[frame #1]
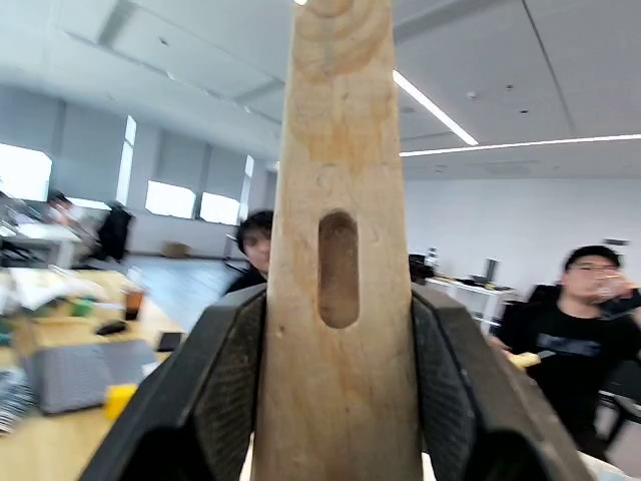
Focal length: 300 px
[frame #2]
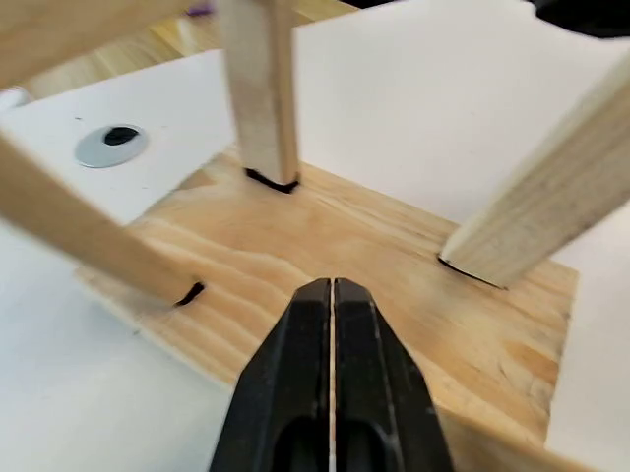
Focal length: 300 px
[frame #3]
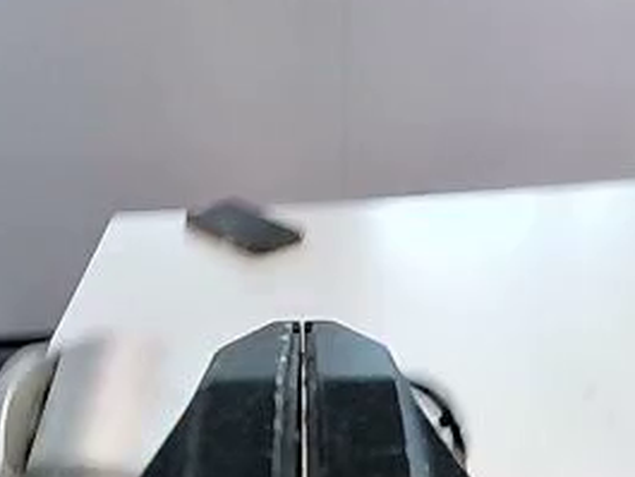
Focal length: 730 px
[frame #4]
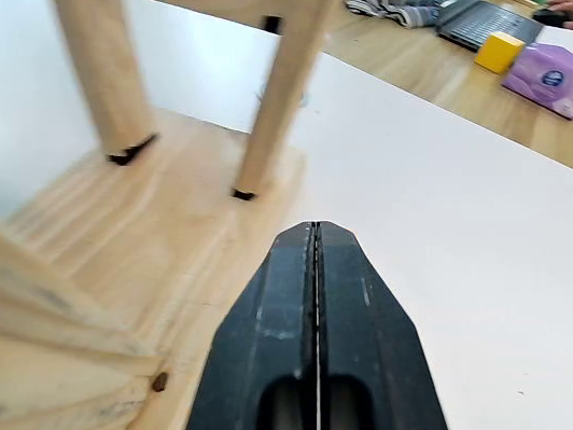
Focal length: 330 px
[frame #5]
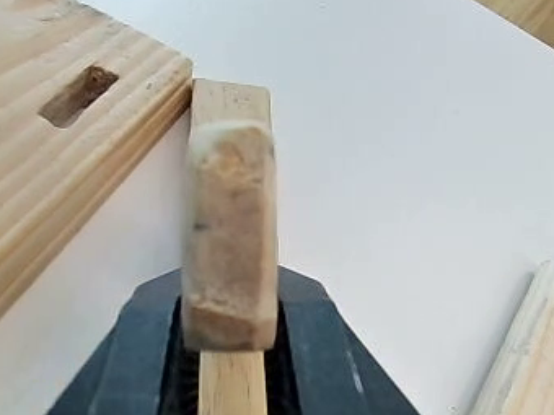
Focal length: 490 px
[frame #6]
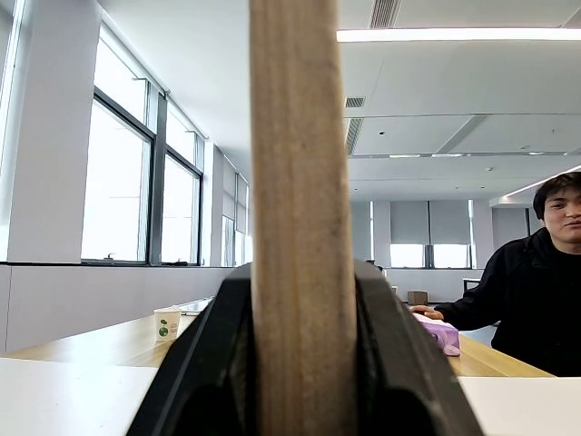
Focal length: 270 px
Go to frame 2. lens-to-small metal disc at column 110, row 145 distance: 27.4 centimetres
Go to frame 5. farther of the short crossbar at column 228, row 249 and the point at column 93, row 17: the point at column 93, row 17
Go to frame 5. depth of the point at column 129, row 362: 6.4 centimetres
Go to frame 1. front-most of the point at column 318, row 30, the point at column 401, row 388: the point at column 401, row 388
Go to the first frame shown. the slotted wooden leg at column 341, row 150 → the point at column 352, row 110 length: 1.5 centimetres
